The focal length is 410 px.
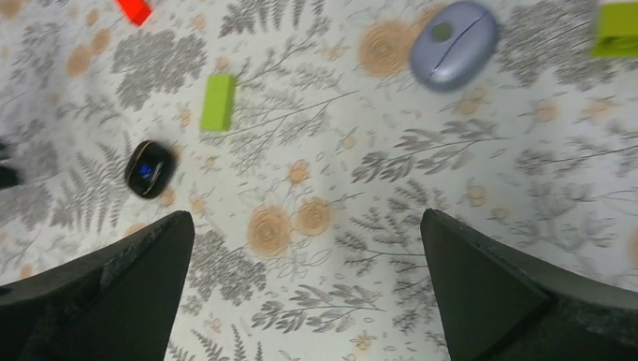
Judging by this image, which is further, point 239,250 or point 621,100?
point 239,250

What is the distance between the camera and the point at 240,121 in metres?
0.357

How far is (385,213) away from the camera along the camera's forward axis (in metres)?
0.296

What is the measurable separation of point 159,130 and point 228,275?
6.36 inches

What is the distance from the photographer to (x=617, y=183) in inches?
9.59

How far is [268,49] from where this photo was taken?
354 millimetres

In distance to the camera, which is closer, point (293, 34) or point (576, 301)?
point (576, 301)

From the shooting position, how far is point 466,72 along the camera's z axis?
267 mm

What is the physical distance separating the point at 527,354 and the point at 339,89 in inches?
10.48

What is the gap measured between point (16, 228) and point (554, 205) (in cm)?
55.0

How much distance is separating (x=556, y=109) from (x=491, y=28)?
2.63 inches

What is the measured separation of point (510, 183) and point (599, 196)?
49 millimetres

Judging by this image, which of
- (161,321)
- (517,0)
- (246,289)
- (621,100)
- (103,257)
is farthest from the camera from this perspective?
(246,289)

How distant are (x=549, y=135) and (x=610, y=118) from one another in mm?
34

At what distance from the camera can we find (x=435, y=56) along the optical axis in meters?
0.271

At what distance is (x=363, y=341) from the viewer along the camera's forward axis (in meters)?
0.292

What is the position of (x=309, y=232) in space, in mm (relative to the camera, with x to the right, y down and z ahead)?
(-8, 40, 319)

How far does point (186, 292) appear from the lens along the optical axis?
14.08 inches

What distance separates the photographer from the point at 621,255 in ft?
0.784

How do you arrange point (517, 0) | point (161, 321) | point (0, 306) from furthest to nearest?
point (517, 0) → point (161, 321) → point (0, 306)

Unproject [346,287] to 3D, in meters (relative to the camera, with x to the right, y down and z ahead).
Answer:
(0.020, 0.079, 0.302)

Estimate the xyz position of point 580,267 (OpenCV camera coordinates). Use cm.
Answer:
(15.7, 5.2, 24.6)

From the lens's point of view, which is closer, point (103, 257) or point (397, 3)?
point (103, 257)
